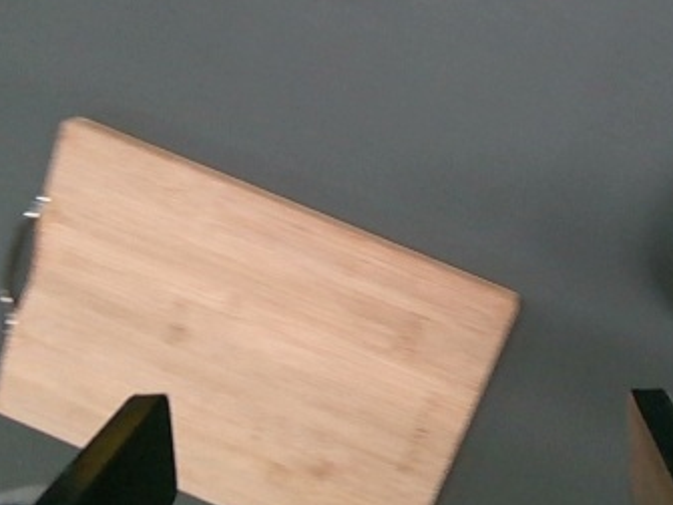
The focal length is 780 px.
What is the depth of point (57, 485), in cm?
11.7
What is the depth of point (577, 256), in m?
0.52
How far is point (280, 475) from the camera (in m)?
0.56
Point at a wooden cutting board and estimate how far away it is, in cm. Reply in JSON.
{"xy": [322, 355], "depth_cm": 53.8}
